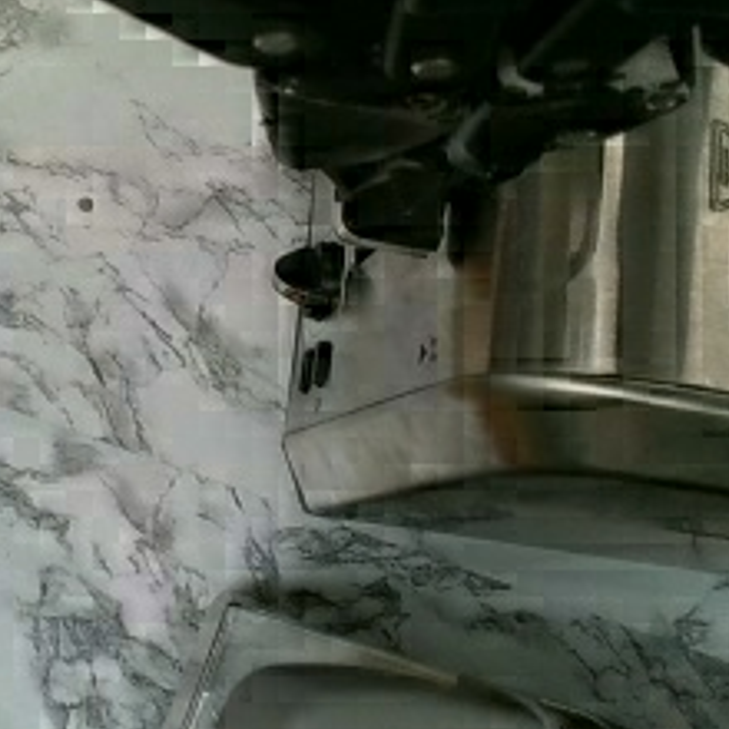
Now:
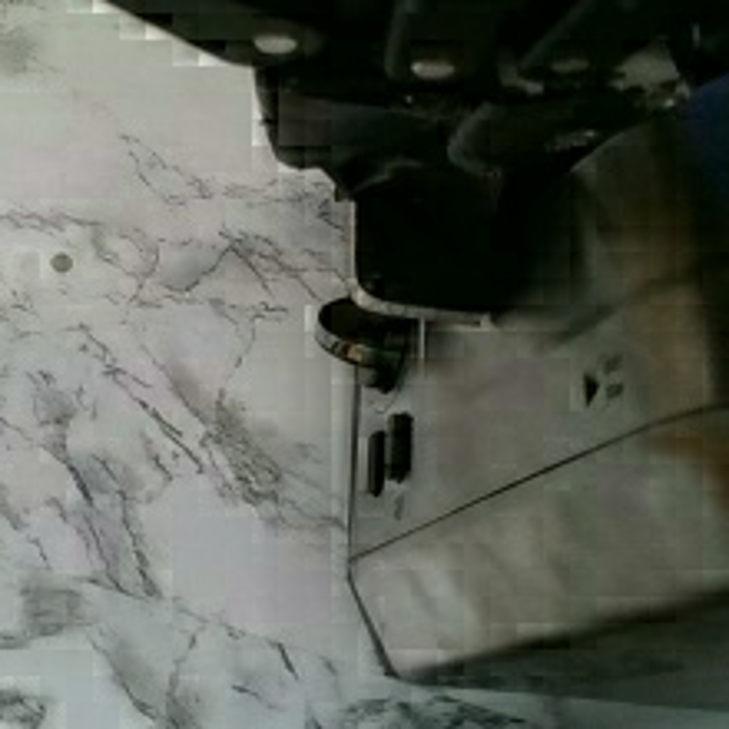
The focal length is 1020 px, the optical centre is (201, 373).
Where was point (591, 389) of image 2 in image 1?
[423, 353]
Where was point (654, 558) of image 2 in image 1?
[447, 452]
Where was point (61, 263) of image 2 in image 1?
[85, 204]
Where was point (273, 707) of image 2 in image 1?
[224, 529]
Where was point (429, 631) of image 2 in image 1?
[329, 484]
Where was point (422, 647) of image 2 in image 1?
[325, 493]
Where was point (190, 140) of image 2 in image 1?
[185, 108]
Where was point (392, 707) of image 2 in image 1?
[306, 532]
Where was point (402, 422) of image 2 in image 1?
[325, 347]
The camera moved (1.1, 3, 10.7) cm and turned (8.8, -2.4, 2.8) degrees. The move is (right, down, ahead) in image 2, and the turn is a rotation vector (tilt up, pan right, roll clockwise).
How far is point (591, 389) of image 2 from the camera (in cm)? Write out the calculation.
In image 1: (423, 353)
Lens distortion: small
With the camera's turn undone = (423, 353) rotated by (-8.8, 2.4, -2.8) degrees = (473, 499)
Shift in x = 473 - 591 = -118 px
Pixels from centre = 473 - 201 = 272 px
Depth = (focal length * move right - pixels from centre * move ahead) / shift = (1020 * 1.1 - 272 * 10.7) / (-118) = (1122 - 2910.4) / (-118) = -1788.4 / (-118) = 15.2 cm
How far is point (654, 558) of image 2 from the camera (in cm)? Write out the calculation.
In image 1: (447, 452)
Lens distortion: small
With the camera's turn undone = (447, 452) rotated by (-8.8, 2.4, -2.8) degrees = (507, 601)
Shift in x = 507 - 654 = -147 px
Pixels from centre = 507 - 201 = 306 px
Depth = (focal length * move right - pixels from centre * move ahead) / shift = (1020 * 1.1 - 306 * 10.7) / (-147) = (1122 - 3274.2) / (-147) = -2152.2 / (-147) = 14.6 cm
